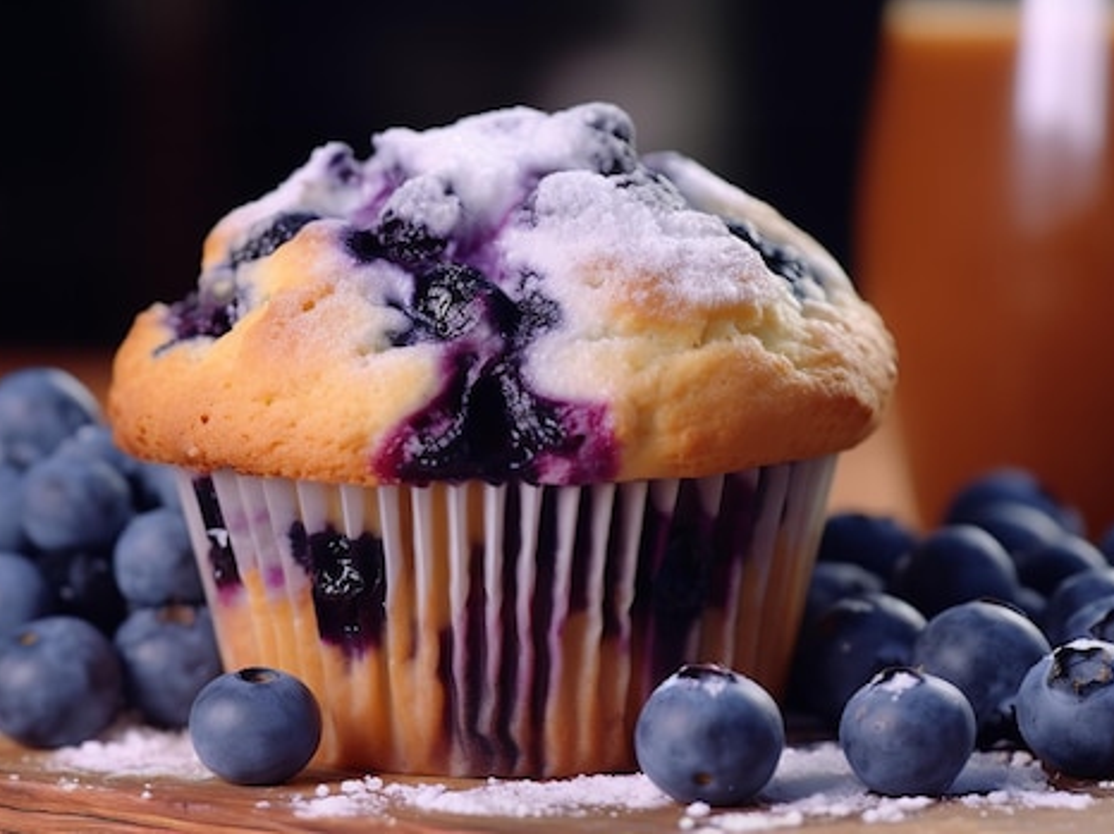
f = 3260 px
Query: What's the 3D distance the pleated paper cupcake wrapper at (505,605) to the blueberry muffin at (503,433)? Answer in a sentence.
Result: That's roughly 0.021 metres.
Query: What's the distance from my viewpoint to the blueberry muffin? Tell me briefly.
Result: Depth: 0.329 metres.
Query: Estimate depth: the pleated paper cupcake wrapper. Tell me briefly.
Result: Looks like 0.340 metres.
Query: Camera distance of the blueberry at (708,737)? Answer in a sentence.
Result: It's about 0.318 metres away.
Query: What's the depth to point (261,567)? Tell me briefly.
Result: 0.348 metres.
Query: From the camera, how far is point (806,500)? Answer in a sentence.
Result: The depth is 0.354 metres.
